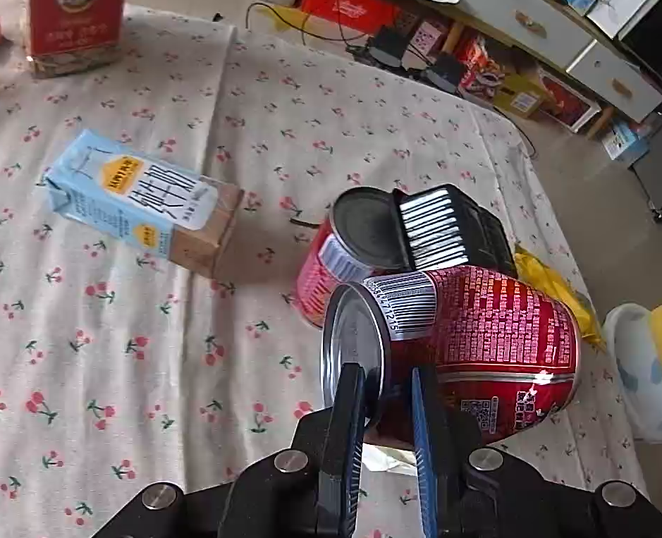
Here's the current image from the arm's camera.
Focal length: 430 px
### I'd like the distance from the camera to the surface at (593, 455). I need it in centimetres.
29.7 centimetres or so.

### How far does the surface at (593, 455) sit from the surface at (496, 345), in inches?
I'd say 10.8 inches.

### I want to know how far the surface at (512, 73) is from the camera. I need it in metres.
About 1.174 metres.

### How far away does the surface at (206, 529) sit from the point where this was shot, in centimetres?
Approximately 6.6 centimetres.

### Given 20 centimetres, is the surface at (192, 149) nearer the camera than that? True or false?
False.

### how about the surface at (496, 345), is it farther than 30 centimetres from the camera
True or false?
False.

